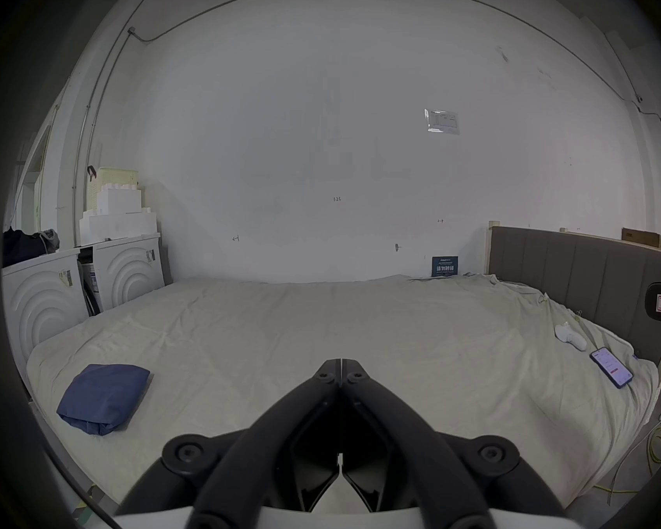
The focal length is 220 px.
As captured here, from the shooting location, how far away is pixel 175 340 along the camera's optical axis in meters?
0.556

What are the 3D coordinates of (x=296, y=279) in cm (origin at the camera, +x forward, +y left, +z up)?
(131.4, 20.5, -9.2)

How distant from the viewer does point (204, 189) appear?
1267 millimetres

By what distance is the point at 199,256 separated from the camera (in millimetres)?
1355

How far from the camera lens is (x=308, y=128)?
44.98 inches

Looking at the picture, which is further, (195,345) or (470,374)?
(195,345)

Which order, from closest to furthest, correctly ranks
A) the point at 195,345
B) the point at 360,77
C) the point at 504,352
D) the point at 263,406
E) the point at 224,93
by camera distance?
the point at 263,406, the point at 504,352, the point at 195,345, the point at 360,77, the point at 224,93

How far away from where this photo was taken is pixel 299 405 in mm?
71

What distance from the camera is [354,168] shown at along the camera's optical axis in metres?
1.170

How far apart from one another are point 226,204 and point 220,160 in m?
0.297

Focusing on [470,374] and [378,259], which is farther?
[378,259]

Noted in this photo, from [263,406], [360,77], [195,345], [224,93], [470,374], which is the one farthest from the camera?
[224,93]

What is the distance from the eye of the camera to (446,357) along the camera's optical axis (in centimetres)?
46.1

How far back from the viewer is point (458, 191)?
3.715 ft

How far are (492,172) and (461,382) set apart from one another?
4.358ft

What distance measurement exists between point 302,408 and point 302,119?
1415mm

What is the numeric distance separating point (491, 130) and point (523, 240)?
82.6cm

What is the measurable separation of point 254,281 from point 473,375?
1256mm

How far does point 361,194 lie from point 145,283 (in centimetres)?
145.9

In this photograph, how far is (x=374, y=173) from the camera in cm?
116.6

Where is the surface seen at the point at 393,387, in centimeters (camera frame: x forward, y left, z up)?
(39.3, -12.7, -25.2)

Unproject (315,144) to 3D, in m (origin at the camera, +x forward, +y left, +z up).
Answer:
(1.160, 0.095, 0.694)

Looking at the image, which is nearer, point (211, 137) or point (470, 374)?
point (470, 374)
